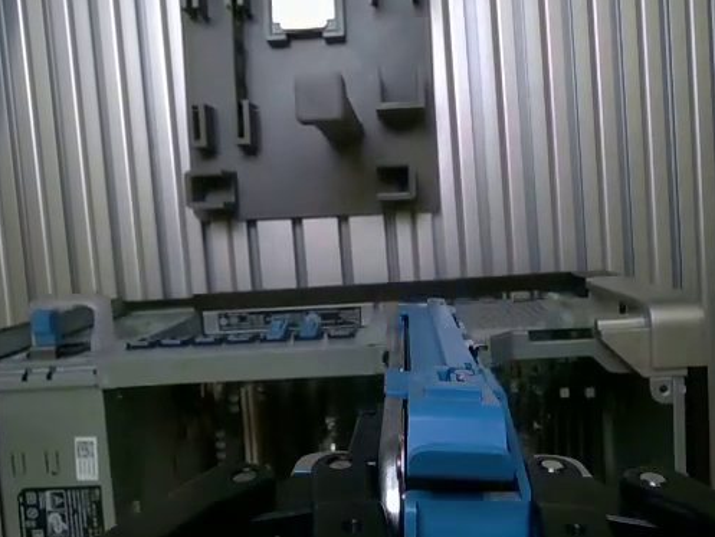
Find the depth of the disk at [448, 448]. (Unit: centimeters)
=> approximately 9.5cm
Work out how far pixel [371, 36] is from the camera's viewpoint. (Unit: centimeters)
=> approximately 45.5cm
Between pixel [474, 396] and the disk at [448, 448], how far is it? (Unit: centimeters)
=> approximately 1.5cm
How far does the camera sit from pixel [658, 301]? (Unit: centimeters)
=> approximately 30.6cm
Need depth of pixel [474, 396] from the camera. (Unit: centimeters)
=> approximately 10.8cm
